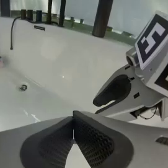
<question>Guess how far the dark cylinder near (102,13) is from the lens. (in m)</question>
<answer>Close to 0.336 meters.</answer>
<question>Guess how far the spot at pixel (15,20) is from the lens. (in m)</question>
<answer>Close to 0.516 meters.</answer>
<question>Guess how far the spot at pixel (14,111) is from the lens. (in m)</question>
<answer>Close to 0.460 meters.</answer>
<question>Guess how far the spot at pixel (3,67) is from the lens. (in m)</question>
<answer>Close to 0.681 meters.</answer>
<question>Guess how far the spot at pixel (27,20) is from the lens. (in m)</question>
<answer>Close to 0.488 meters.</answer>
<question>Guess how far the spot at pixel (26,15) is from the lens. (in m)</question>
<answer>Close to 0.511 meters.</answer>
